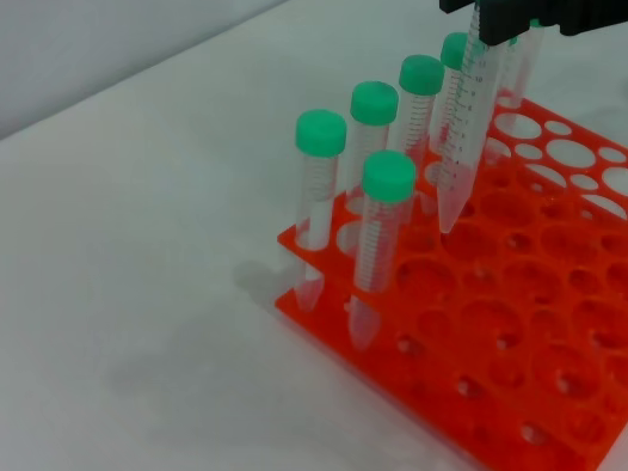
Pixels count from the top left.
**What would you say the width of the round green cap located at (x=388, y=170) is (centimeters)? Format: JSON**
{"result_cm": 1.9}

